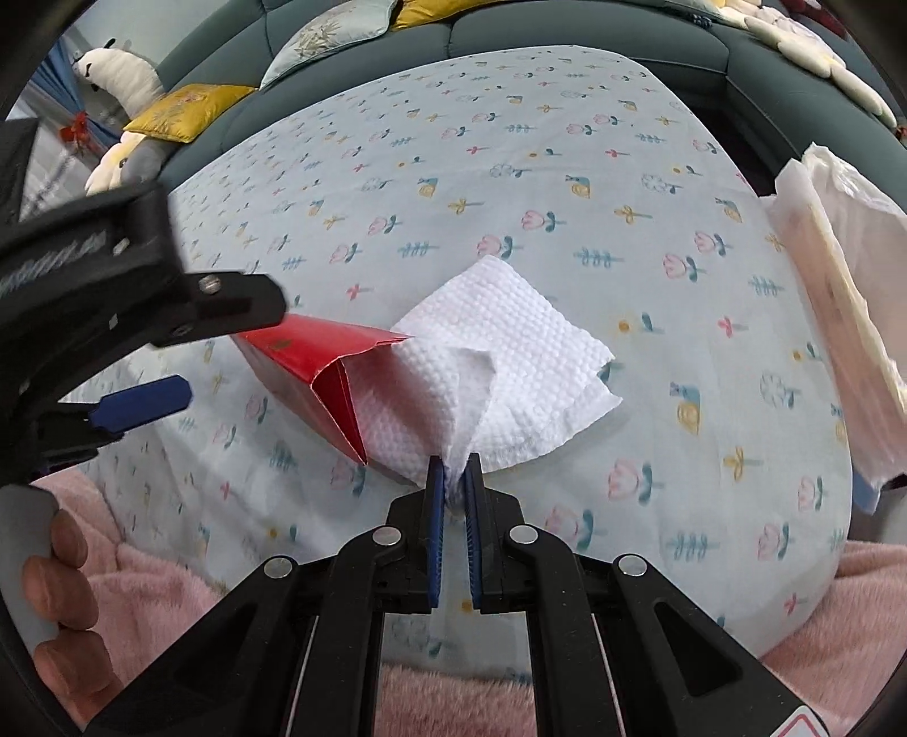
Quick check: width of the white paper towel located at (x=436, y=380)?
About 10cm

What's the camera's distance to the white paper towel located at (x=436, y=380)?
About 11cm

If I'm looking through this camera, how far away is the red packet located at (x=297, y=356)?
About 10cm

